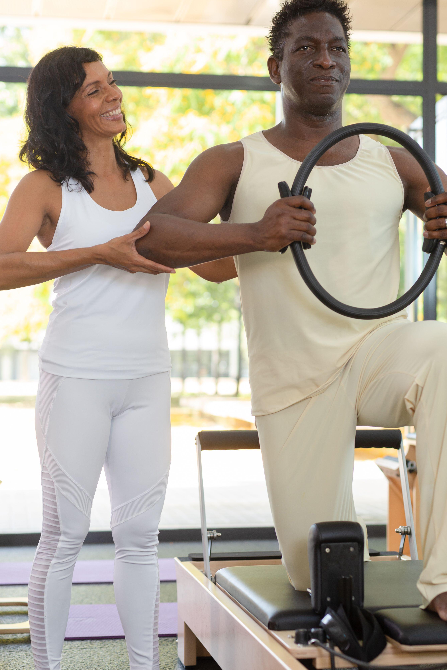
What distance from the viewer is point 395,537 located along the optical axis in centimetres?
374

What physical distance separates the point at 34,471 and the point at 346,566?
2.88 metres

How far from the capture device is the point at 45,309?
4571mm

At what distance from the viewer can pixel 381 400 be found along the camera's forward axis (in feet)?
6.18

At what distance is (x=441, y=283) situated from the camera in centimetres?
476

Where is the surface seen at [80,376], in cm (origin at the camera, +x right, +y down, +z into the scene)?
(-32, 9, 196)

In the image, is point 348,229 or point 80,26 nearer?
point 348,229

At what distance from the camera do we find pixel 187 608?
7.80ft

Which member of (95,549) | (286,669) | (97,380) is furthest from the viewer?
(95,549)

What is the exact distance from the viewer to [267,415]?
2066mm

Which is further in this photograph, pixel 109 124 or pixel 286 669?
pixel 109 124

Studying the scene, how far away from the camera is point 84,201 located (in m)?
2.07

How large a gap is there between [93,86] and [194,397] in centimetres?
278

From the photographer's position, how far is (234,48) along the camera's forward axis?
466cm

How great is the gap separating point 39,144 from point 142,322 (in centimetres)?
48

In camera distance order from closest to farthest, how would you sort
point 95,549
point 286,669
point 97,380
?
point 286,669
point 97,380
point 95,549

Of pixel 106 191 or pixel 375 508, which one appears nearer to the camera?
pixel 106 191

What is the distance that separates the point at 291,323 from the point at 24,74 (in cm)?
290

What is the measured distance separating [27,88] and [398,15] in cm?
319

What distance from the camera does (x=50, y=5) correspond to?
4605 mm

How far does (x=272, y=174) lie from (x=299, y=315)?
0.34 m

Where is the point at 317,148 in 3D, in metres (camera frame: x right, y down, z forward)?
(0.19, -0.38, 1.81)

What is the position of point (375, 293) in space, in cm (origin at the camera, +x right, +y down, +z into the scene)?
(35, -10, 204)
